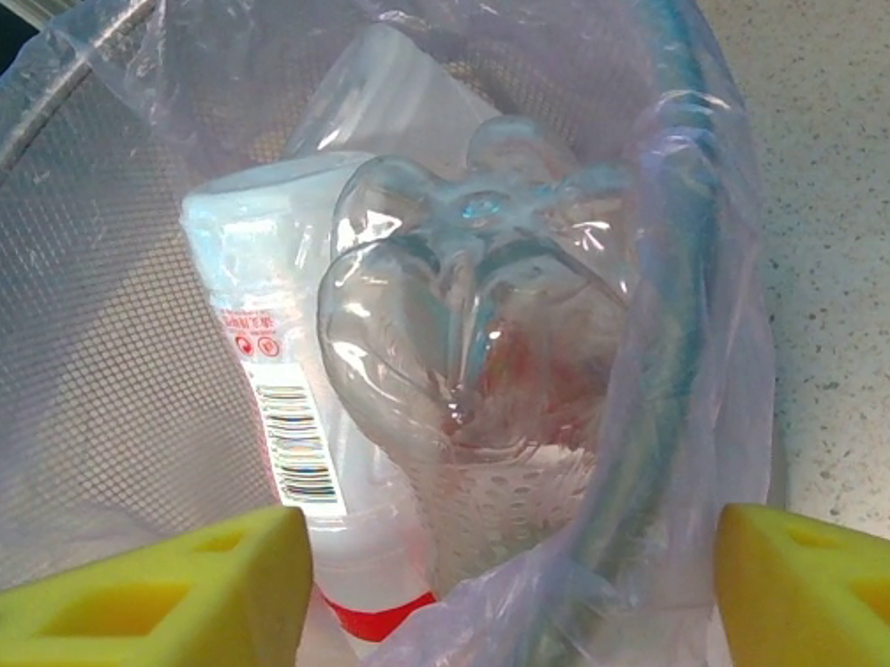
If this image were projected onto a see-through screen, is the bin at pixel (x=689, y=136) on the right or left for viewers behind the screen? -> left
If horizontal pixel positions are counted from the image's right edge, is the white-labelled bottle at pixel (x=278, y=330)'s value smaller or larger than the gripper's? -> larger
